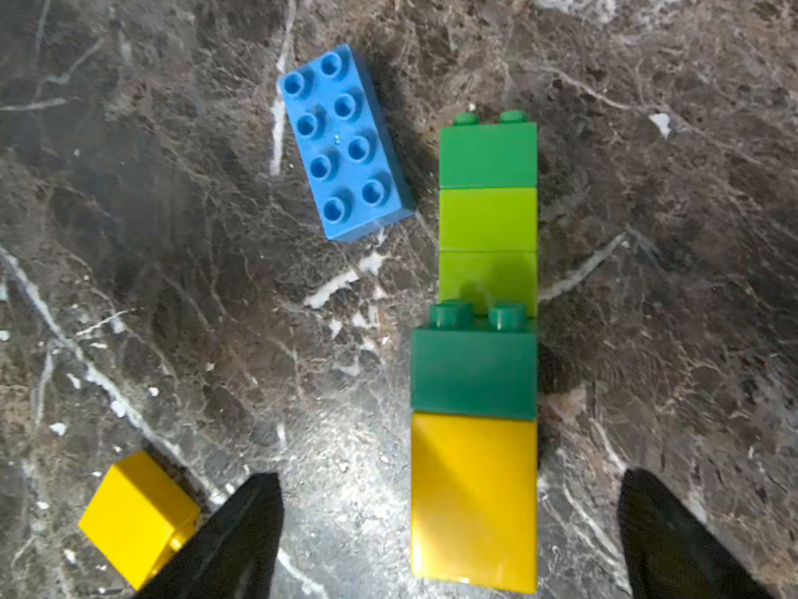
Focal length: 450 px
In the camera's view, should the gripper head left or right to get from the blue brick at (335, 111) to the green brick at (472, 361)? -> right
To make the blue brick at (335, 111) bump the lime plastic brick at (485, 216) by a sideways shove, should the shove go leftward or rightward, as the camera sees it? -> rightward
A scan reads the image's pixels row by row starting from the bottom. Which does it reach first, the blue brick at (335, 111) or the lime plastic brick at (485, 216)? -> the lime plastic brick
